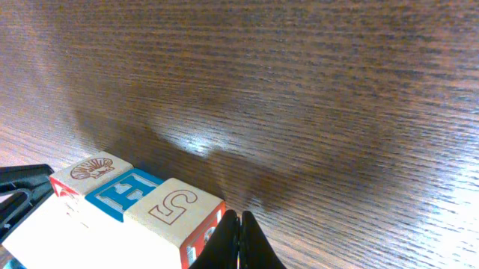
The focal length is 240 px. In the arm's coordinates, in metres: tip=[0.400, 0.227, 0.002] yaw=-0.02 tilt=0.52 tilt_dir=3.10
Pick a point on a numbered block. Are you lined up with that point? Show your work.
Numbered block: at (172, 220)
Where the gripper would land: (248, 208)
Gap right in the image ≈ -0.022 m
Gap up in the image ≈ 0.001 m
Image right, in the arm's axes = (cos(yaw), sin(yaw)) = (cos(-0.02), sin(-0.02)) = (1.000, -0.020)
Image up, in the arm's axes = (-sin(yaw), cos(yaw)) = (0.020, 1.000)
Move = gap right * image right + gap up * image up = -0.022 * (1.000, -0.020) + 0.001 * (0.020, 1.000) = (-0.022, 0.001) m
Goal = tip + move = (0.400, 0.227) + (-0.022, 0.001) = (0.378, 0.228) m
Length of the move = sqrt((-0.022)^2 + 0.001^2) = 0.022 m
Lined up (within 0.02 m)? 0.022 >= 0.02, so no
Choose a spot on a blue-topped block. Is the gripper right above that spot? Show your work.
Blue-topped block: at (117, 194)
Where the gripper would land: (248, 208)
Gap right in the image ≈ -0.060 m
Gap up in the image ≈ -0.003 m
Image right, in the arm's axes = (cos(yaw), sin(yaw)) = (cos(-0.02), sin(-0.02)) = (1.000, -0.020)
Image up, in the arm's axes = (-sin(yaw), cos(yaw)) = (0.020, 1.000)
Move = gap right * image right + gap up * image up = -0.060 * (1.000, -0.020) + (-0.003) * (0.020, 1.000) = (-0.060, -0.002) m
Goal = tip + move = (0.400, 0.227) + (-0.060, -0.002) = (0.340, 0.225) m
Length of the move = sqrt((-0.060)^2 + (-0.002)^2) = 0.060 m
Lined up (within 0.02 m)? 0.060 >= 0.02, so no
